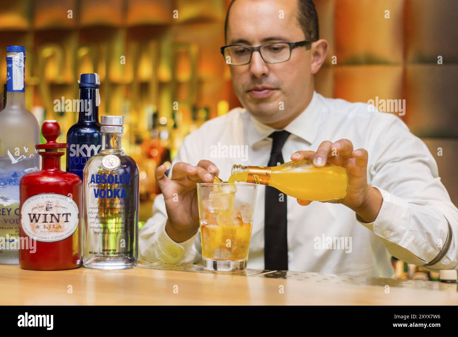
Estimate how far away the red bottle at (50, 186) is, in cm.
96.5
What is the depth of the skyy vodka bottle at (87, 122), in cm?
106.8
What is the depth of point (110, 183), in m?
0.982
